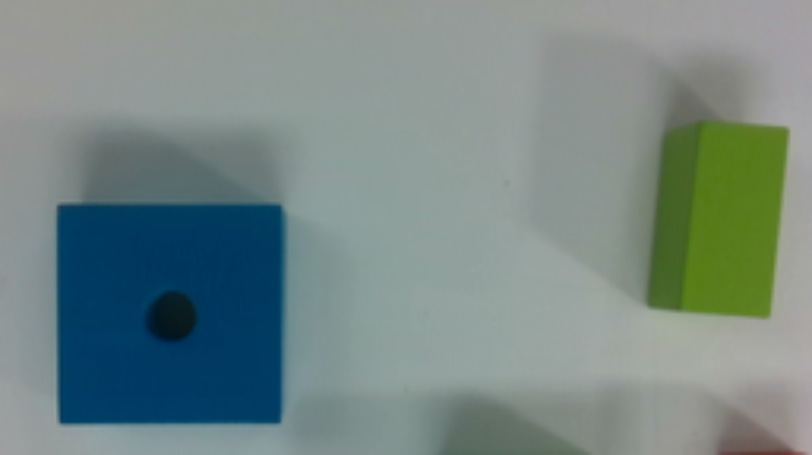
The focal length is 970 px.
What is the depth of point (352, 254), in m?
0.33
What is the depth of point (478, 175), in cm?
32.9
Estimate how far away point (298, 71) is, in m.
0.33
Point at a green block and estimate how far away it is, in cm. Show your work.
Position in the image: (721, 169)
Edges: (709, 309), (727, 124)
Span in pixels = √((727 - 709)² + (309 - 124)²) = 186 px
True span ≈ 5.7 cm
Depth = focal length · true span / span in pixels = 970 · 5.7 / 186 = 29.7 cm
